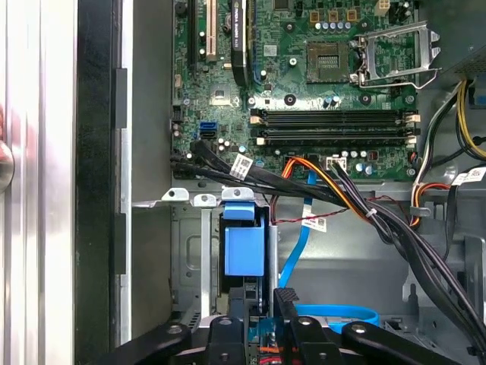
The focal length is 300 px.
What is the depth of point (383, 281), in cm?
31.1
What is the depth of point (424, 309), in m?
0.29
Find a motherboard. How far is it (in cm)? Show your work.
Pixel: (267, 87)
Endpoints: (172, 90), (414, 90)
Span in the image = 414 - 172 = 242 px
Real span ~ 24.1 cm
Depth = focal length * real span / span in the image = 300 * 24.1 / 242 = 29.9 cm
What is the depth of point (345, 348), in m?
0.11
